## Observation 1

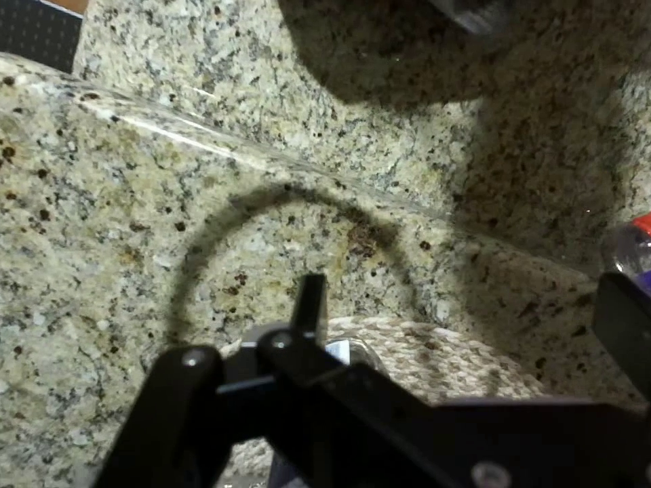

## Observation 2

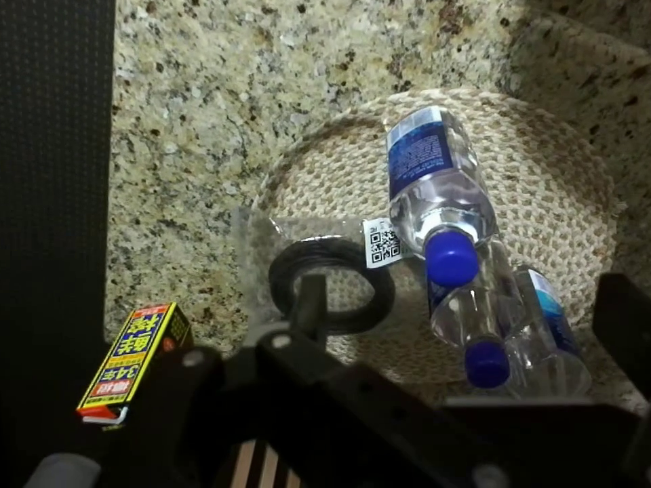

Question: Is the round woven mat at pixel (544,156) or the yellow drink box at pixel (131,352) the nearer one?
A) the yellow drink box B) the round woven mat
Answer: B

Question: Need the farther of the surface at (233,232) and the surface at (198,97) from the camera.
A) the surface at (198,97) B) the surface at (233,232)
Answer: B

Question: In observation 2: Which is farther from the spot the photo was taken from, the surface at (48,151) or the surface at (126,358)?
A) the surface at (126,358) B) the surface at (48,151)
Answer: B

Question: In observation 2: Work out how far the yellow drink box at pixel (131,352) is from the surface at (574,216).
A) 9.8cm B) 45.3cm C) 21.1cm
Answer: B

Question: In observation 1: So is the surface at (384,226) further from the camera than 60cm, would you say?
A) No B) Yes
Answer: A

